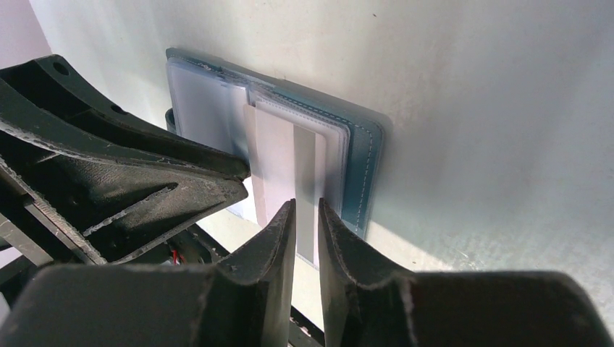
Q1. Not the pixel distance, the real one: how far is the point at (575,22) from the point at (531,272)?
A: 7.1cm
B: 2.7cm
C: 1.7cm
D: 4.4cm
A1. A

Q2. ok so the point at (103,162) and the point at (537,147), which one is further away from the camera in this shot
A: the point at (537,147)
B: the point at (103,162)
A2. B

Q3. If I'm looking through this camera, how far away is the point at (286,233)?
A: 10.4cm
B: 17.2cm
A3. A

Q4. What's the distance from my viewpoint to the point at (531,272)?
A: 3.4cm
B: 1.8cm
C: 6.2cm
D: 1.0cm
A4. A

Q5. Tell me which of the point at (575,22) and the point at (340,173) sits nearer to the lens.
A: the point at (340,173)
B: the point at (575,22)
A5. B

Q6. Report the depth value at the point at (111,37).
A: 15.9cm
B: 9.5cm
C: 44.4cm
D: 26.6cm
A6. D

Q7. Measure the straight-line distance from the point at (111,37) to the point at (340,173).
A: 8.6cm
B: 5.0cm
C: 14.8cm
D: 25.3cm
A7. D

